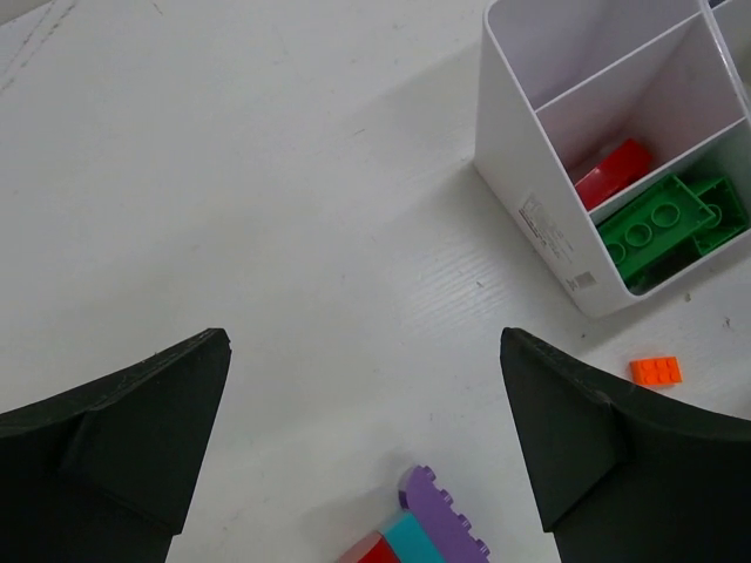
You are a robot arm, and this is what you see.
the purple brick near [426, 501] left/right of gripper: right
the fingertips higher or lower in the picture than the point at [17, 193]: lower
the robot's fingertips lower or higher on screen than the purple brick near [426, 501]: higher
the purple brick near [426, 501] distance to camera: 25.2 cm
